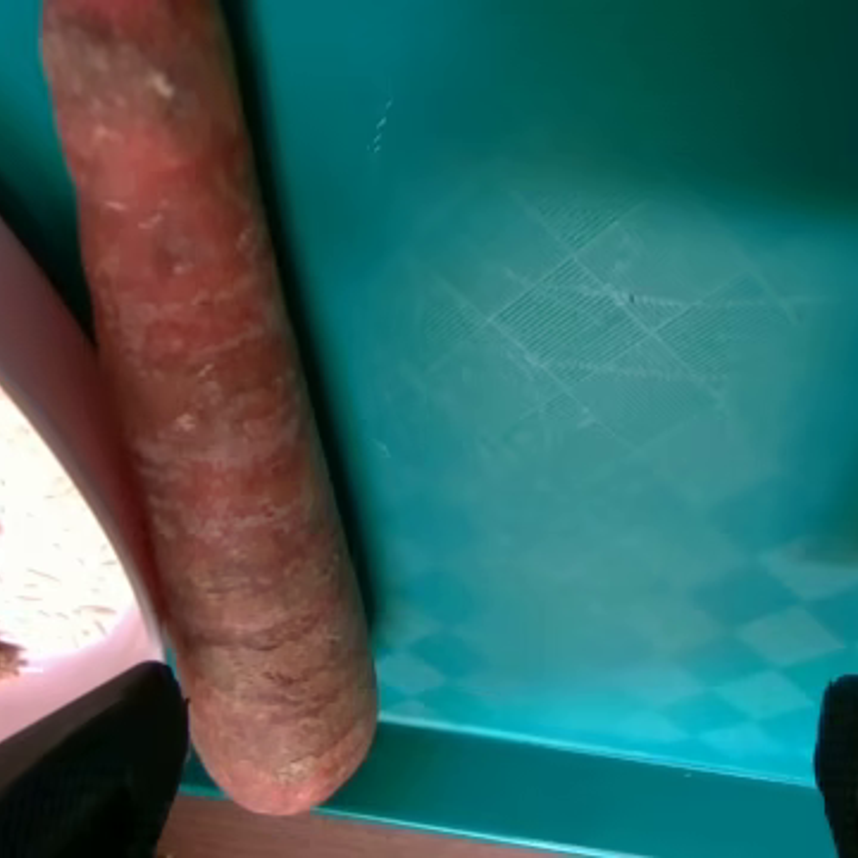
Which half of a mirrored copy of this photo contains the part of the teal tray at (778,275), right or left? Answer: left
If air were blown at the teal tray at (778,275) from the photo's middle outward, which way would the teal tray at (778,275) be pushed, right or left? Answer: right
